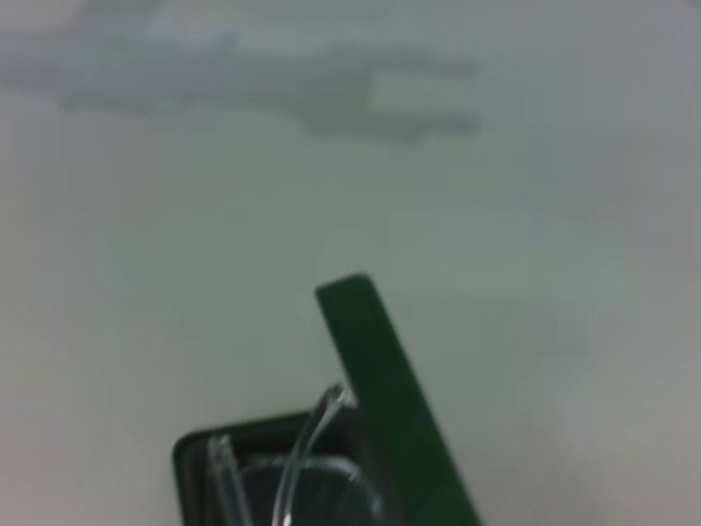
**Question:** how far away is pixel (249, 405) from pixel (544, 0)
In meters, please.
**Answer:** 0.351

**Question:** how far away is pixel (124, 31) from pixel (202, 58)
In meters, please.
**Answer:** 0.052

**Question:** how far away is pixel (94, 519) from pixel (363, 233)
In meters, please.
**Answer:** 0.169

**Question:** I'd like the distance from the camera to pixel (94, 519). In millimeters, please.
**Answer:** 290

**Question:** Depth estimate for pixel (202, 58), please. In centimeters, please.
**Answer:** 49.1

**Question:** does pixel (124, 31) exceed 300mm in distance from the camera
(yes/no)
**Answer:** yes

